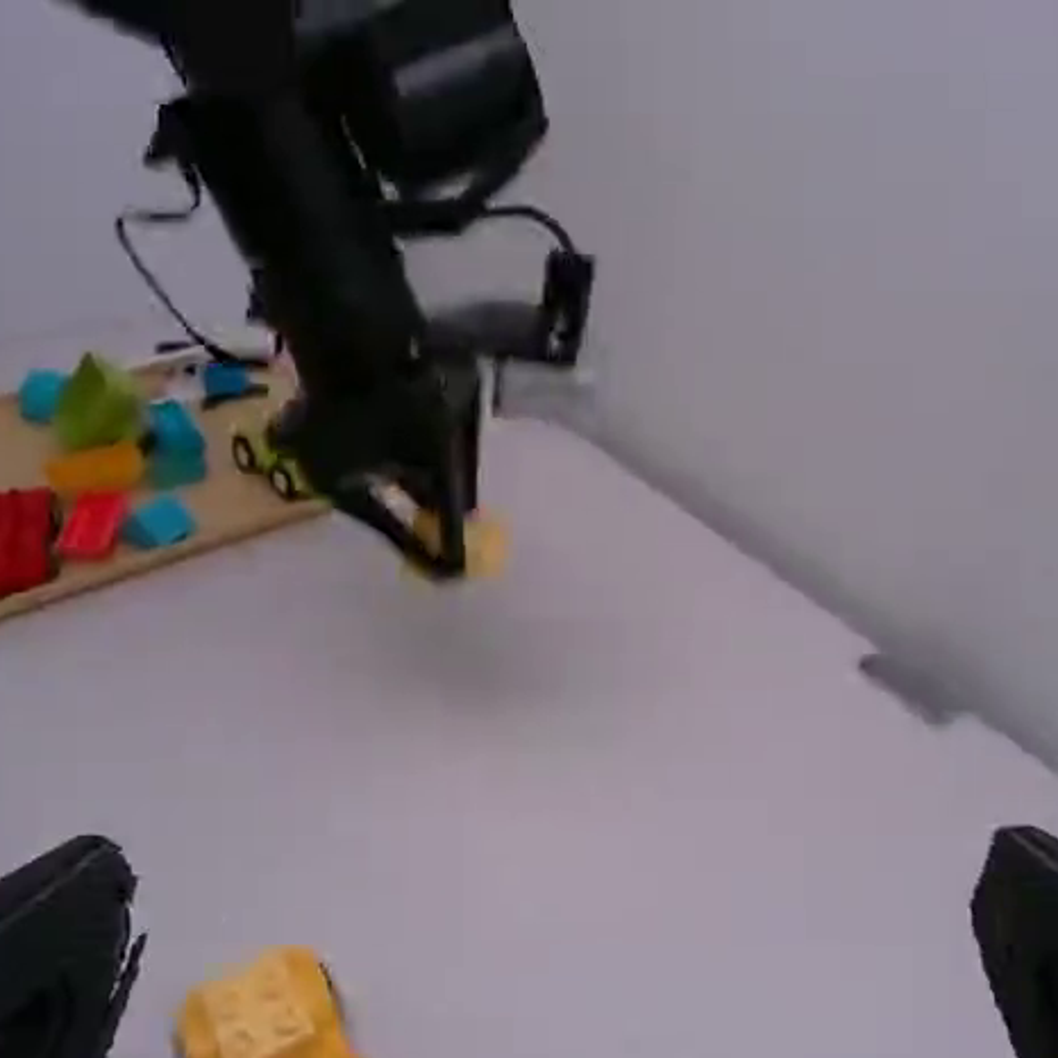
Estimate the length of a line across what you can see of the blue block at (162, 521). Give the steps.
Actual size ≈ 4.4 cm
Edge pixels: (126, 536), (190, 511)
Size in pixels = √((190 − 126)² + (536 − 511)²) = 69 px
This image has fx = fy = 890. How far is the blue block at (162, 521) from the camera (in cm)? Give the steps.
Depth = focal length × actual size ÷ size in pixels = 890 × 4.4 ÷ 69 = 56.8 cm
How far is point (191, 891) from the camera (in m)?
0.407
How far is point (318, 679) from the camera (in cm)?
51.9
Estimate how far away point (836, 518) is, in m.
0.616
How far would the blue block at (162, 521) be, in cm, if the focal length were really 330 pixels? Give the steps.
Depth = focal length × actual size ÷ size in pixels = 330 × 4.4 ÷ 69 = 21.0 cm
